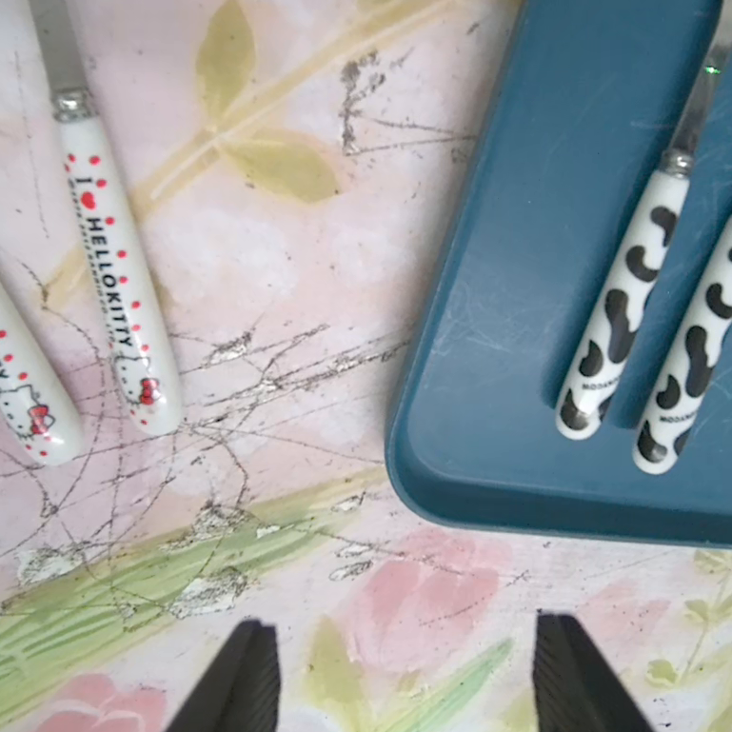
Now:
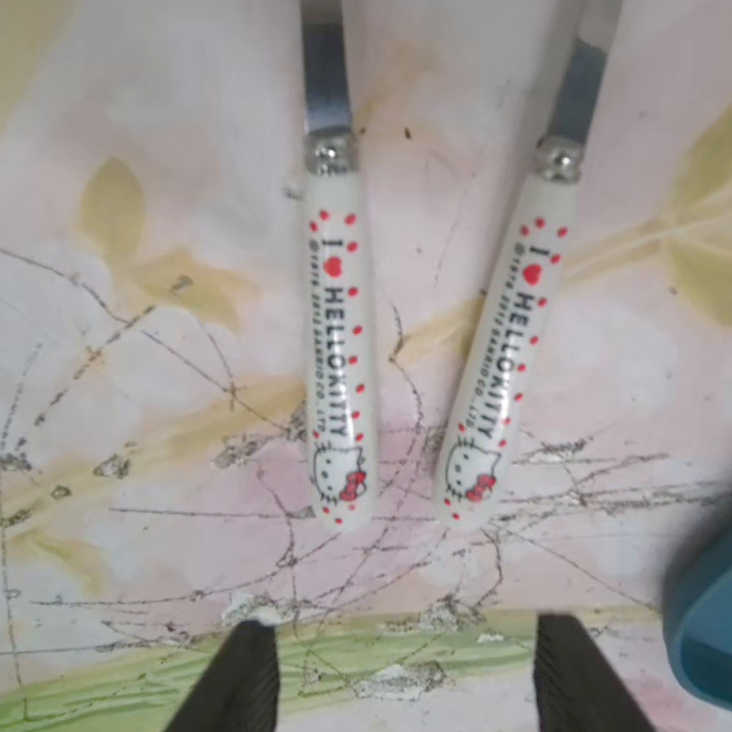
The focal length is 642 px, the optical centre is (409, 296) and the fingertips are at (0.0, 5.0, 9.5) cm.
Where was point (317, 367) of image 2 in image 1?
out of view
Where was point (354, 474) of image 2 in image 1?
[35, 408]
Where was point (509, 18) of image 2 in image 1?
out of view
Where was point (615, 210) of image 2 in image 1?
[164, 133]
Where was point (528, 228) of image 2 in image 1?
[68, 165]
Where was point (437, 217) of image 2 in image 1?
[18, 179]
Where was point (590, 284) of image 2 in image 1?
[177, 199]
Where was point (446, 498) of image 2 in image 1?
[131, 409]
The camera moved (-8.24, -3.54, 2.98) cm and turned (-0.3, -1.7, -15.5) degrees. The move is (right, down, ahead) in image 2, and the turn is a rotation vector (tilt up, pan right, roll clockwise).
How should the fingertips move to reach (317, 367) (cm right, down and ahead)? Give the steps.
In image 1: out of view, so can't triangulate
Depth ~ 12.4 cm
Right of the camera = (x - centre x) * depth / focal length = (317 - 409) * 12.4 / 642 = -1.8 cm
Down from the camera = (y - centre y) * depth / focal length = (367 - 296) * 12.4 / 642 = 1.4 cm
Offset = (right, down, depth) - fingertips = (-1.8, 1.4, 12.4) - (0.0, 5.0, 9.5) = (-1.8, -3.6, 2.9) cm
Between the fingers? no
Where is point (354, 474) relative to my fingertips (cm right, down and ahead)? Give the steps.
In image 1: (35, 408)
Lens distortion: small
Without the rotation = (35, 408) rotated by (0.3, 1.7, 15.5) degrees = (45, 303)
Disparity in x = 45 - 354 = -309 px
Pixels from centre = 45 - 409 = -364 px
Depth = (focal length * move right - pixels from centre * move ahead) / disparity = (642 * (-8.24) - (-364) * 2.98) / (-309) = (-5290.08 - (-1084.72)) / (-309) = -4205.36 / (-309) = 13.6 cm
Right of the camera ~ -1.2 cm
Down from the camera ~ 3.5 cm
Offset = (right, down, depth) - fingertips = (-1.2, 3.5, 13.6) - (0.0, 5.0, 9.5) = (-1.2, -1.5, 4.1) cm
Between the fingers? no
